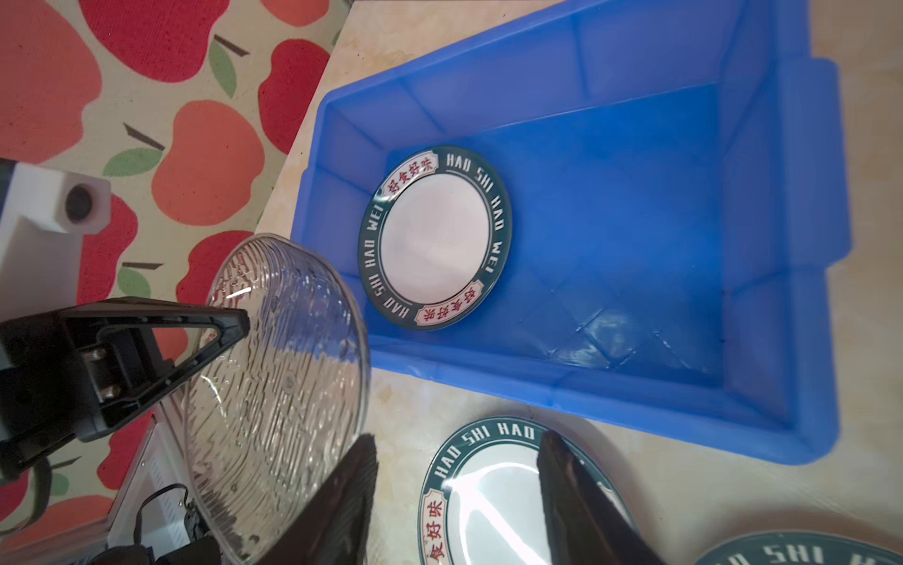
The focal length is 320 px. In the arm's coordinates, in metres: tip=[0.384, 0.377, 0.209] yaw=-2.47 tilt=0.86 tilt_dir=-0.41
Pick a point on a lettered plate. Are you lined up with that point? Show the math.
Lettered plate: pixel (434, 242)
Going straight down, the gripper lands at: (534, 408)
Offset right in the image ≈ -0.117 m
Offset up in the image ≈ 0.136 m
Image right, in the arm's axes = (cos(yaw), sin(yaw)) = (cos(-2.47), sin(-2.47)) = (-0.783, -0.622)
Image up, in the arm's axes = (-sin(yaw), cos(yaw)) = (0.622, -0.783)
Move = offset right × image right + offset up × image up = -0.117 × (-0.783, -0.622) + 0.136 × (0.622, -0.783) = (0.176, -0.034) m
Target = tip + move = (0.384, 0.377) + (0.176, -0.034) = (0.560, 0.343) m
Distance to move = √(0.176² + (-0.034)²) = 0.179 m
Lined up (within 0.02 m)? 0.179 ≥ 0.02, so no
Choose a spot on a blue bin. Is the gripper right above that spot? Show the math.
Blue bin: pixel (650, 118)
Going straight down, the gripper lands at: (534, 408)
Offset right in the image ≈ 0.088 m
Offset up in the image ≈ 0.201 m
Image right, in the arm's axes = (cos(yaw), sin(yaw)) = (cos(-2.47), sin(-2.47)) = (-0.783, -0.622)
Image up, in the arm's axes = (-sin(yaw), cos(yaw)) = (0.622, -0.783)
Move = offset right × image right + offset up × image up = 0.088 × (-0.783, -0.622) + 0.201 × (0.622, -0.783) = (0.056, -0.212) m
Target = tip + move = (0.384, 0.377) + (0.056, -0.212) = (0.440, 0.165) m
Distance to move = √(0.056² + (-0.212)²) = 0.219 m
Lined up (within 0.02 m)? 0.219 ≥ 0.02, so no
